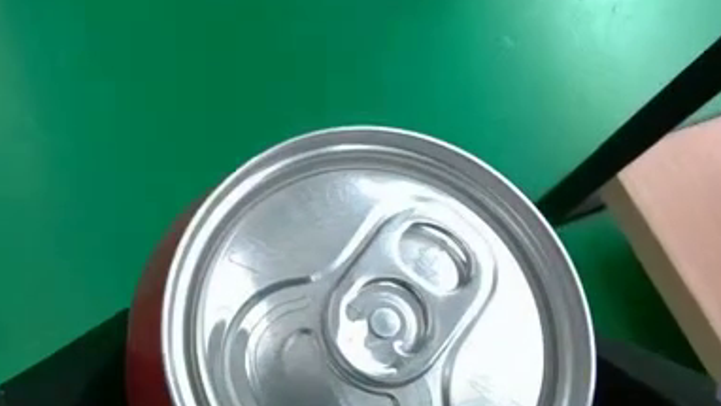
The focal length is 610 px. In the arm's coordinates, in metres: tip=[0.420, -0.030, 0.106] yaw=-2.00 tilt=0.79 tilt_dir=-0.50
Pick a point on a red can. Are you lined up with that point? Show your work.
Red can: pixel (372, 335)
Spot straight below the gripper: (352, 339)
Error right in the image ≈ -0.003 m
Error up in the image ≈ -0.009 m
Image right, in the arm's axes = (cos(yaw), sin(yaw)) = (cos(-2.00), sin(-2.00)) = (-0.416, -0.909)
Image up, in the arm's axes = (-sin(yaw), cos(yaw)) = (0.909, -0.416)
Move = error right * image right + error up * image up = -0.003 * (-0.416, -0.909) + (-0.009) * (0.909, -0.416) = (-0.007, 0.006) m
New position = tip + move = (0.420, -0.030) + (-0.007, 0.006) = (0.413, -0.024) m
Distance to move = sqrt((-0.007)^2 + 0.006^2) = 0.009 m
Lined up (within 0.02 m)? 0.009 < 0.02, so yes
